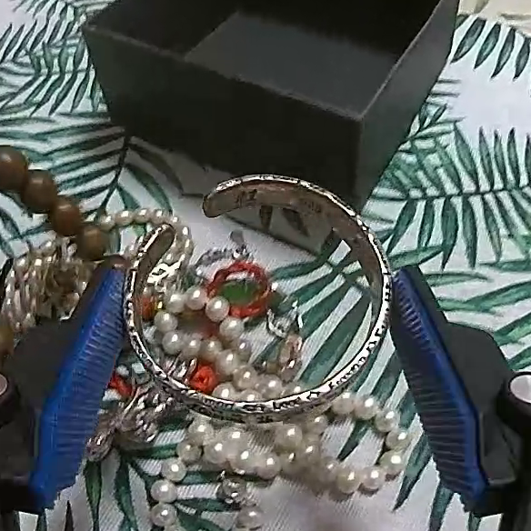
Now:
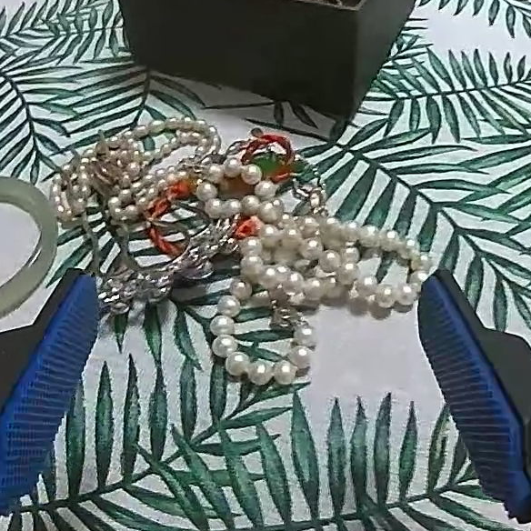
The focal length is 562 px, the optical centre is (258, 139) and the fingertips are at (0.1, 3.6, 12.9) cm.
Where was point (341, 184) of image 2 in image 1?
[324, 319]
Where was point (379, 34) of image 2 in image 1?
[395, 113]
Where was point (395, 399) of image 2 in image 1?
out of view
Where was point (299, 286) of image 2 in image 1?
[251, 464]
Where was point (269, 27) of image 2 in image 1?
[260, 116]
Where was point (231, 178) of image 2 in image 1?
[193, 311]
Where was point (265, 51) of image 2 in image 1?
[256, 138]
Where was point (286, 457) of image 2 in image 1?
out of view
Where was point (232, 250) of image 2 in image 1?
[179, 415]
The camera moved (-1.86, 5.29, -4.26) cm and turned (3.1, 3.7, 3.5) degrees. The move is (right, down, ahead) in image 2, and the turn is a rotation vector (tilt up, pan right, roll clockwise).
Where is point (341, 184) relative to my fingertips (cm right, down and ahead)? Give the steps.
Same point in image 1: (324, 319)
Lens distortion: small
With the camera's turn undone = (324, 319) rotated by (-3.1, -3.7, -3.5) degrees = (300, 349)
Shift in y = 349 - 184 = 165 px
Pixels from centre = 349 - 139 = 210 px
Depth = (focal length × move down - pixels from centre × move ahead) / shift = (562 × 5.29 - 210 × (-4.26)) / 165 = (2972.98 - (-894.6)) / 165 = 3867.58 / 165 = 23.4 cm
Right of the camera = (x - centre x) × depth / focal length = (341 - 258) × 23.4 / 562 = 3.5 cm
Down from the camera = (y - centre y) × depth / focal length = (184 - 139) × 23.4 / 562 = 1.9 cm
From the fingertips = (right, down, depth) - fingertips = (3.5, 1.9, 23.4) - (0.1, 3.6, 12.9) = (3.4, -1.7, 10.5) cm
Between the fingers? no
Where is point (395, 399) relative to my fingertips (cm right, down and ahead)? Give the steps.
Same point in image 1: out of view, so can't triangulate
Depth ≈ 15.6 cm
Right of the camera ≈ 4.2 cm
Down from the camera ≈ 8.0 cm
From the fingertips = (right, down, depth) - fingertips = (4.2, 8.0, 15.6) - (0.1, 3.6, 12.9) = (4.1, 4.4, 2.7) cm
Between the fingers? no
